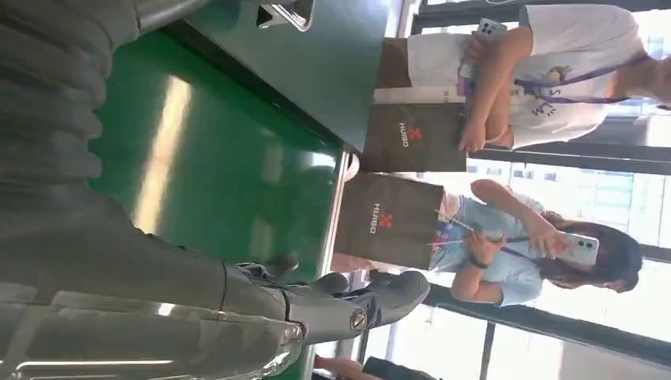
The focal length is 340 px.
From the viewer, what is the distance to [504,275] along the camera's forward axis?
2.942ft

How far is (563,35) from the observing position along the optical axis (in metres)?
0.726

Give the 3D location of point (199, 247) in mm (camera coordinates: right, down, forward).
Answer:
(-147, 59, 369)

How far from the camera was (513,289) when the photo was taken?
2.986 ft

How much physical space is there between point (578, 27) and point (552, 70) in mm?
92

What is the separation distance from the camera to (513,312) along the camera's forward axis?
57.00 inches

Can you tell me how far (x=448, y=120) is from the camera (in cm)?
83.5

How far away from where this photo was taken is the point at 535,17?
729 millimetres

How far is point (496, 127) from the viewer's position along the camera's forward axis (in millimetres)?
842

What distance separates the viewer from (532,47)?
74.7 cm

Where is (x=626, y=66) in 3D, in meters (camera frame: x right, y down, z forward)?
(0.626, -0.273, 0.731)

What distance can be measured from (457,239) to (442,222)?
0.059m

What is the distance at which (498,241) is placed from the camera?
83.0 centimetres

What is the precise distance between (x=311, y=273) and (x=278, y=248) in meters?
0.108

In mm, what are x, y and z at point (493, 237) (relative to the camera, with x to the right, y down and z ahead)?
(383, 110, 830)
